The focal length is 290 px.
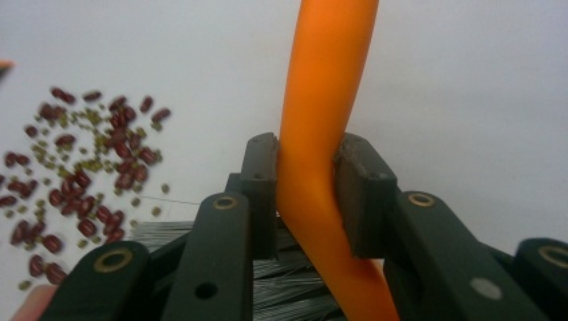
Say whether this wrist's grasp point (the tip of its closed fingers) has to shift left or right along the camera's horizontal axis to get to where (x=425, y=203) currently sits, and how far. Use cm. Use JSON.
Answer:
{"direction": "right", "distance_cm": 2.6}

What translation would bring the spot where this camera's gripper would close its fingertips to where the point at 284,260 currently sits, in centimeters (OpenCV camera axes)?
(-0.8, 4.1, 2.7)

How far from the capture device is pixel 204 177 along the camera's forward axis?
0.599ft

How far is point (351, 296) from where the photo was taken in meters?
0.096

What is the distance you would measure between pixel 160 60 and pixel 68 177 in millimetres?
119

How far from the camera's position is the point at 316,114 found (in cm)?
8.5

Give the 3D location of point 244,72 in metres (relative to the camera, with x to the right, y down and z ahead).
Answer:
(-0.029, -0.066, 0.220)

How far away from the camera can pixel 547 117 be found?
0.149 m

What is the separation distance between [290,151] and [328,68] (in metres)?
0.027

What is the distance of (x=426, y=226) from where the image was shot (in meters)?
0.063

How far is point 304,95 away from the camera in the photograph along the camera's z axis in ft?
0.278

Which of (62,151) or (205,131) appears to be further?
(62,151)

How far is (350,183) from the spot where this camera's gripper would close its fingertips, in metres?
0.030

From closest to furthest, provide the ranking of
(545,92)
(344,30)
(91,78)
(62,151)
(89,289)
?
(89,289)
(344,30)
(545,92)
(62,151)
(91,78)

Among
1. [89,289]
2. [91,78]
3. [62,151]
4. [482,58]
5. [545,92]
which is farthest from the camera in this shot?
[91,78]

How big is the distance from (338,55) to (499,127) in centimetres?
12.2

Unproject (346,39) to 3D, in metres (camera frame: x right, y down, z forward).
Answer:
(0.017, -0.034, 0.081)

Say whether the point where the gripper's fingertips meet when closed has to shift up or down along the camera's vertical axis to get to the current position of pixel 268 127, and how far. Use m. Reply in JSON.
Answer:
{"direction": "up", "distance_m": 0.028}

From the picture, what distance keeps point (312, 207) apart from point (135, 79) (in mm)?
223

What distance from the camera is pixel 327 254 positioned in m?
0.095

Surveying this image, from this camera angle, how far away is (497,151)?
14.7cm

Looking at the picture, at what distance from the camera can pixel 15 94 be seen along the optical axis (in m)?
0.283

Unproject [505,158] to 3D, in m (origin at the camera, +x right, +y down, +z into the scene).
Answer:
(0.111, -0.001, 0.144)

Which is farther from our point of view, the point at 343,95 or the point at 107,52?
the point at 107,52

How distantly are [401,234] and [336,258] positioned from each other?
0.105 feet

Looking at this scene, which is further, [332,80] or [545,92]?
[545,92]

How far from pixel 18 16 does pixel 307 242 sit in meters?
0.486
